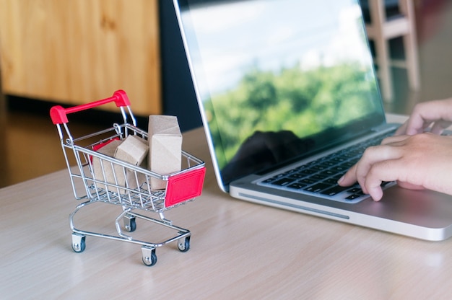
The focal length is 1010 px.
From where the picture was taken, the laptop keyboard at pixel (326, 174) is about one hundred twenty-seven centimetres away.
Looking through the camera, the surface at (261, 125) is about one hundred thirty centimetres away.
Seen from the camera, the surface at (209, 76) lies at a depth of one hundred twenty-three centimetres.
As for the surface at (40, 244) and the surface at (268, 3), the farther away is the surface at (268, 3).
Taking depth into account, the surface at (268, 3) and the laptop keyboard at pixel (326, 174) are twenty-five centimetres apart.
